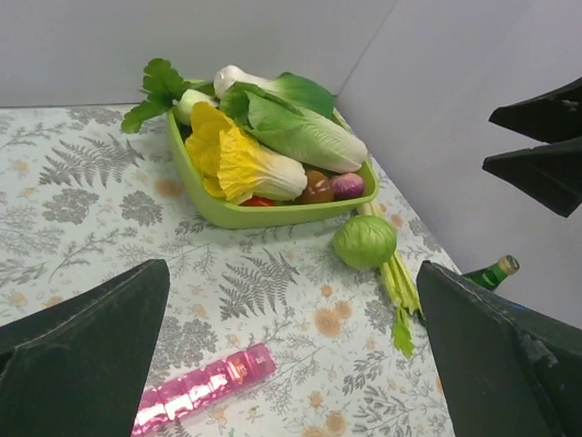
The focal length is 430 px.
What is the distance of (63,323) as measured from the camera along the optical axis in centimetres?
8.9

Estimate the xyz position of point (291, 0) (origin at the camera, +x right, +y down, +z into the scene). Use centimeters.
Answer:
(0.0, -38.1, 74.9)

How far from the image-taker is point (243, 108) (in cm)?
58.6

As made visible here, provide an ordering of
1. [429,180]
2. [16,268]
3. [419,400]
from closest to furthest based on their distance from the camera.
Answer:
[16,268], [419,400], [429,180]

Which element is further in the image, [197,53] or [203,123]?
[197,53]

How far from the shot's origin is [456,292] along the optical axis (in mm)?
114

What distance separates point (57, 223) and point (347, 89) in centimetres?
73.3

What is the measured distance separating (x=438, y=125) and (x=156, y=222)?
0.60m

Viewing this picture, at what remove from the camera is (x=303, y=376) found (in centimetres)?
56.7

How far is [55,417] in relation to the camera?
82mm

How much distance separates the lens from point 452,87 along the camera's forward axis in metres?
0.85

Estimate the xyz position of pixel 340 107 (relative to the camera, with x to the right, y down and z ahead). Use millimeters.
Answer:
(123, -276, 1067)

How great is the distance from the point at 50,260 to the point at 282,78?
46.9 centimetres

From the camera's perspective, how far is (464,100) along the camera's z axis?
83.9cm

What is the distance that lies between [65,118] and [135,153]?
0.372ft

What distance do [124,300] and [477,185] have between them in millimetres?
850

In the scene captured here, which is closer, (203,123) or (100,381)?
(100,381)

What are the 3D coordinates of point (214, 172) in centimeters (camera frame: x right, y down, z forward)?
(-10.2, -6.1, 57.8)

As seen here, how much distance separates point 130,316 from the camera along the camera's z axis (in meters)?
0.12

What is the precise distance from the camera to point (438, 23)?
846mm

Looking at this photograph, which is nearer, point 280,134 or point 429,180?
point 280,134

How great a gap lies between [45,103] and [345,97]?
65.6cm

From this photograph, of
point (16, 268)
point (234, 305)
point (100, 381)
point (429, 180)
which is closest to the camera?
point (100, 381)
